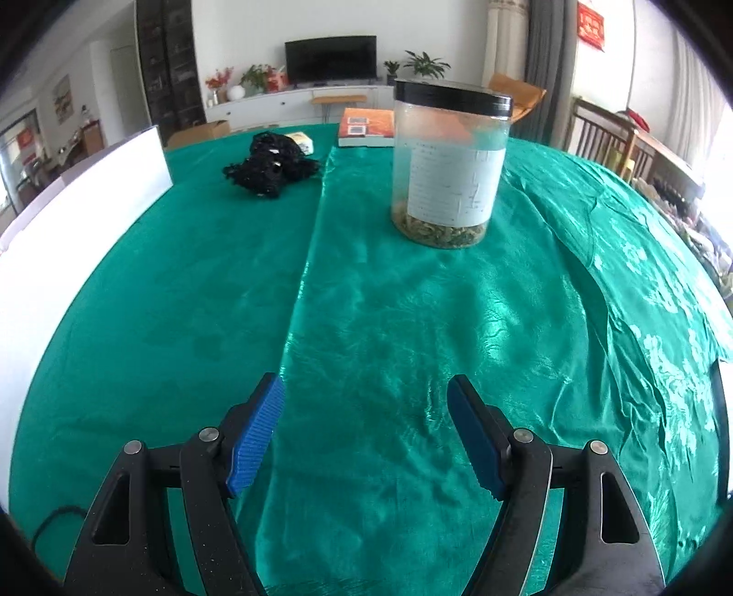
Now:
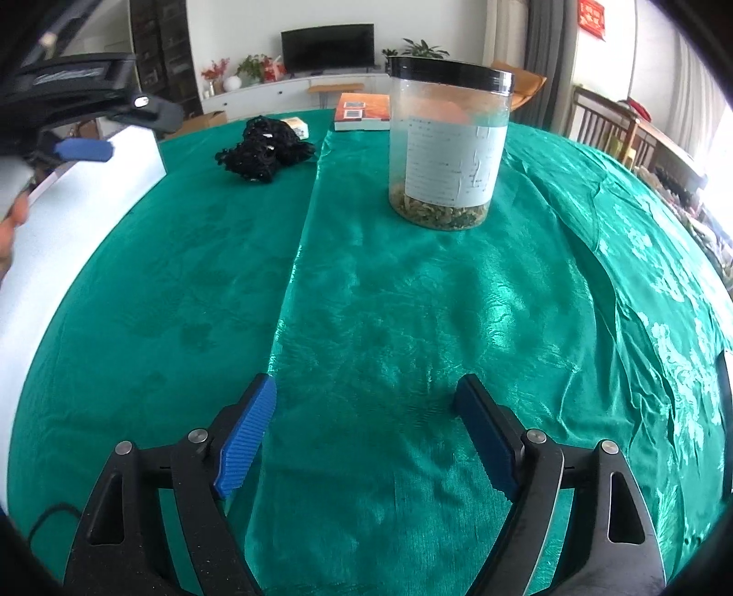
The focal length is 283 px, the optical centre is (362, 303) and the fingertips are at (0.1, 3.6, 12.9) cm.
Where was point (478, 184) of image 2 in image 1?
[477, 205]
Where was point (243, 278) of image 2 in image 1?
[255, 291]
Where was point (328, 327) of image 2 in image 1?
[335, 340]
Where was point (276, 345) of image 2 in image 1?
[286, 357]
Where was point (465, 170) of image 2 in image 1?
[465, 192]
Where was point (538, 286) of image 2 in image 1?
[532, 301]
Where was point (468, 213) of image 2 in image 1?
[467, 233]
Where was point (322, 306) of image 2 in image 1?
[329, 321]
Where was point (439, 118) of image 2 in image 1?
[441, 142]
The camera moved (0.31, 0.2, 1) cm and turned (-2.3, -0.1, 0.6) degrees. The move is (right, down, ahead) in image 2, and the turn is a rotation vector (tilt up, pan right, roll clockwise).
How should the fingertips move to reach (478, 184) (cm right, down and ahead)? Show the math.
Same point in image 1: (477, 205)
Lens distortion: too large to triangulate
Depth by eye: about 16.0 cm
Right of the camera: about 7.5 cm
Down from the camera: about -7.7 cm
From the fingertips = (right, down, depth) - fingertips = (7.5, -7.7, 16.0) - (0.1, 3.6, 12.9) = (7.4, -11.3, 3.1) cm
Between the fingers? no
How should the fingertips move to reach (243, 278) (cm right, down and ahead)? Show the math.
Same point in image 1: (255, 291)
Lens distortion: too large to triangulate
Depth by eye: about 16.3 cm
Right of the camera: about -7.3 cm
Down from the camera: about -1.6 cm
From the fingertips = (right, down, depth) - fingertips = (-7.3, -1.6, 16.3) - (0.1, 3.6, 12.9) = (-7.4, -5.2, 3.4) cm
Between the fingers? no
